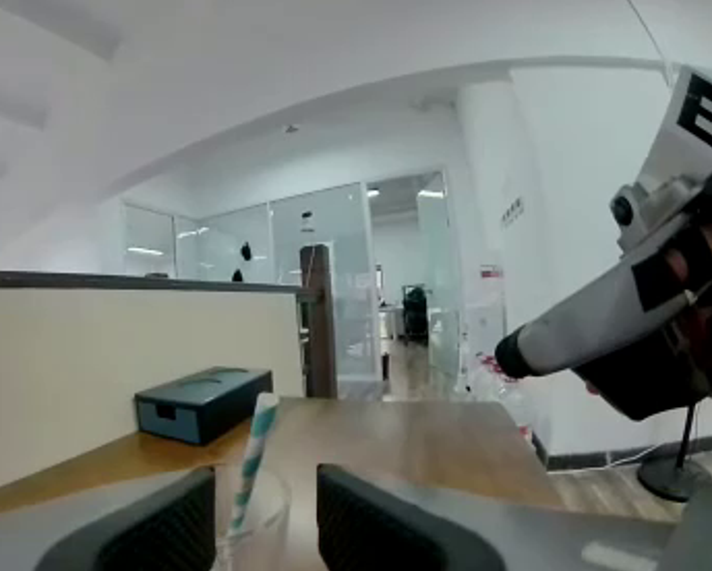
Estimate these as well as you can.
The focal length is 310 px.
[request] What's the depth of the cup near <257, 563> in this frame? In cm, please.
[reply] 11.7 cm
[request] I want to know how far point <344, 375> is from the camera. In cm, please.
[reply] 370.1 cm
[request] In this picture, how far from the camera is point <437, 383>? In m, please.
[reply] 3.329 m
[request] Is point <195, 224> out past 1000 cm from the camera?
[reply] No
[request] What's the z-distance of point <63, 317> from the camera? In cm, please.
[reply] 31.8 cm
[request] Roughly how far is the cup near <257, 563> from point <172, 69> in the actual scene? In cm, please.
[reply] 299.5 cm
